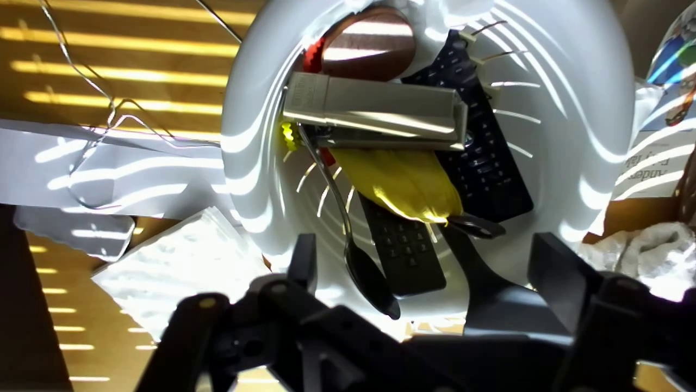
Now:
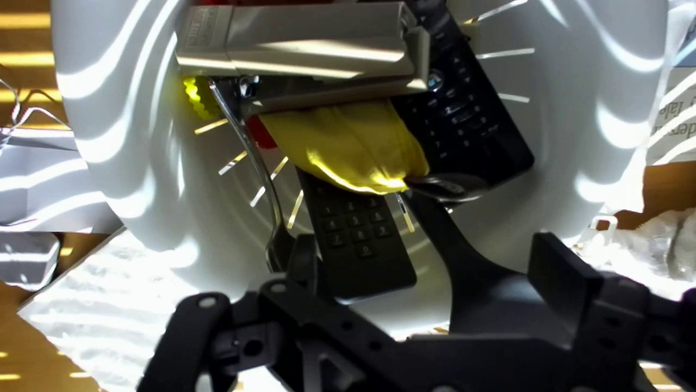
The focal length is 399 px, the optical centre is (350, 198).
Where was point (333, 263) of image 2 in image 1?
[390, 270]
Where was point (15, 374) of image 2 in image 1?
[81, 327]
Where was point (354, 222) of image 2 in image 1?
[404, 240]
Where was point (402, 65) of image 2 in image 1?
[450, 134]
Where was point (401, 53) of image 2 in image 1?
[452, 129]
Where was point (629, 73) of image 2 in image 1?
[603, 163]
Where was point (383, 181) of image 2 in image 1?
[431, 217]
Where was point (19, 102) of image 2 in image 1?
[114, 109]
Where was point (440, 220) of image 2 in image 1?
[463, 243]
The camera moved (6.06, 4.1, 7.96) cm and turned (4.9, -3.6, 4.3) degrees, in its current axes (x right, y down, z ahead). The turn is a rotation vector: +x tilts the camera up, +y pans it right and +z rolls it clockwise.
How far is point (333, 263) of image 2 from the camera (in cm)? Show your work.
Same point in image 1: (390, 270)
Lens distortion: small
Without the rotation = (390, 270) rotated by (-4.9, 3.6, -4.3) degrees = (423, 302)
Shift in x = 423 − 333 = 90 px
Pixels from centre = 423 − 350 = 73 px
Depth = (focal length × move right − pixels from centre × move ahead) ÷ shift = (399 × 6.06 − 73 × 7.96) ÷ 90 = (2417.94 − 581.08) ÷ 90 = 1836.86 ÷ 90 = 20.4 cm
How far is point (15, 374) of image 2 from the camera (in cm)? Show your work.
Same point in image 1: (81, 327)
Lens distortion: small
Without the rotation = (81, 327) rotated by (-4.9, 3.6, -4.3) degrees = (119, 379)
Shift in x = 119 − 15 = 104 px
Pixels from centre = 119 − 350 = -231 px
Depth = (focal length × move right − pixels from centre × move ahead) ÷ shift = (399 × 6.06 − (-231) × 7.96) ÷ 104 = (2417.94 − (-1838.76)) ÷ 104 = 4256.7 ÷ 104 = 40.9 cm
